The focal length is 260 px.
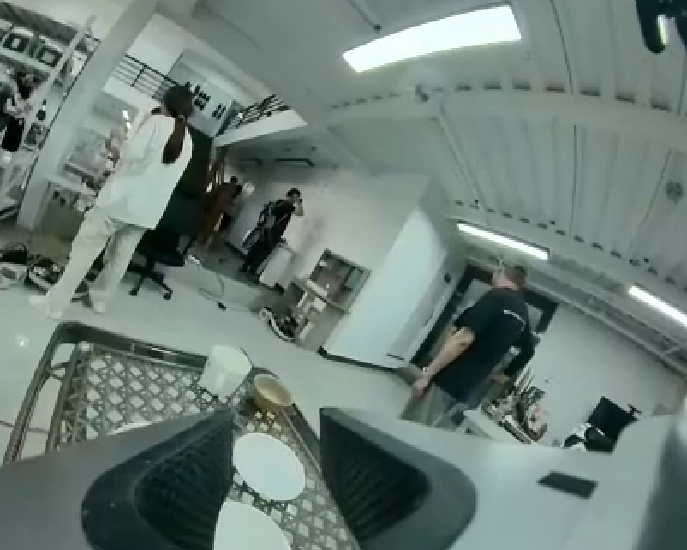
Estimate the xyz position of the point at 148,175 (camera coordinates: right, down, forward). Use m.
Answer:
(-1.083, -0.598, 1.151)

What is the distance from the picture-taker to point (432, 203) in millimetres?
3634

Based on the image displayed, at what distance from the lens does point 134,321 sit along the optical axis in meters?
1.446

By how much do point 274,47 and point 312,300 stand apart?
3.074 meters

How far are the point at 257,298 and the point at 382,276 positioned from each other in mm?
1745

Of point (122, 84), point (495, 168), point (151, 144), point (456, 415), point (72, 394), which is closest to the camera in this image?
point (72, 394)

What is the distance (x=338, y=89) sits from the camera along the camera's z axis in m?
2.625

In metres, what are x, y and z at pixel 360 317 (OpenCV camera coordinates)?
(0.239, 0.571, 3.498)

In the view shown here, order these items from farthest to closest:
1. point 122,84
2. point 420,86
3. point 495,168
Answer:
point 122,84
point 495,168
point 420,86

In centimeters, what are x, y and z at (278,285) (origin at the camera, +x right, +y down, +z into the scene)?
(-109.4, 17.6, 428.9)

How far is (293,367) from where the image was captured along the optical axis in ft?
8.232

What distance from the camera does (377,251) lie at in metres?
3.488

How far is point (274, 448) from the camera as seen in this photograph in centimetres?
46.5

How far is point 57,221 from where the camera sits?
1.577 m

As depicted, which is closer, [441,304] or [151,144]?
[151,144]

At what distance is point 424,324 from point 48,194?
5.673 meters

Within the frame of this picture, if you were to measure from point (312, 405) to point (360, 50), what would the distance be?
2.721 meters

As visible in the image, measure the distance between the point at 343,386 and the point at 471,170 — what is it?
2.883m

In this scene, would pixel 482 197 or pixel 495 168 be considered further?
pixel 482 197

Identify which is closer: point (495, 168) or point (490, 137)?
point (490, 137)

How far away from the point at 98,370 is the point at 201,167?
6896 mm

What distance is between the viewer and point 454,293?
198.14 inches

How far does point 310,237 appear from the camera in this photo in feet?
13.968
